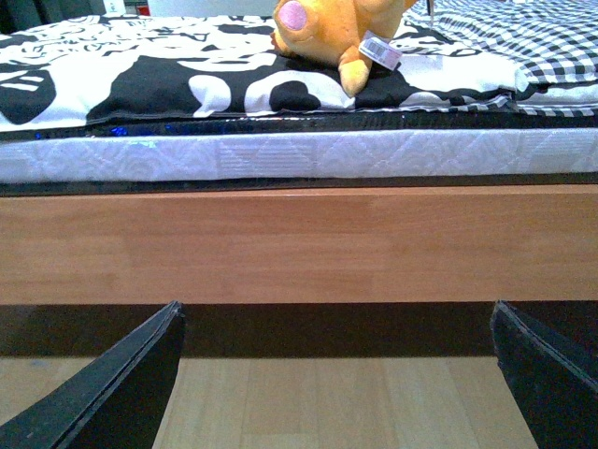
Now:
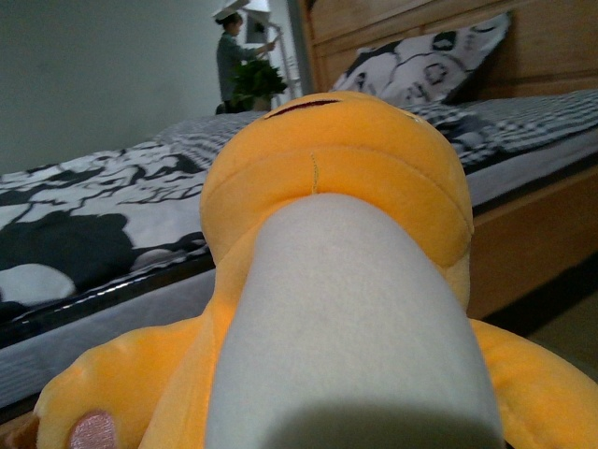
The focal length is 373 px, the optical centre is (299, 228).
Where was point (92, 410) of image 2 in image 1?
moved
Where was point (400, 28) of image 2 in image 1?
out of view
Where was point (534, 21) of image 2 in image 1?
out of view
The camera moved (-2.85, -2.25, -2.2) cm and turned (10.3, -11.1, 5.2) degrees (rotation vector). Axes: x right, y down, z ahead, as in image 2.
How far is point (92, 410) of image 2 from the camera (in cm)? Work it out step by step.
In image 1: it moved, so can't triangulate
Estimated depth ≈ 10.6 cm
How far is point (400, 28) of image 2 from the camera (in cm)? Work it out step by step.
In image 1: out of view, so can't triangulate
Estimated depth ≈ 119.3 cm
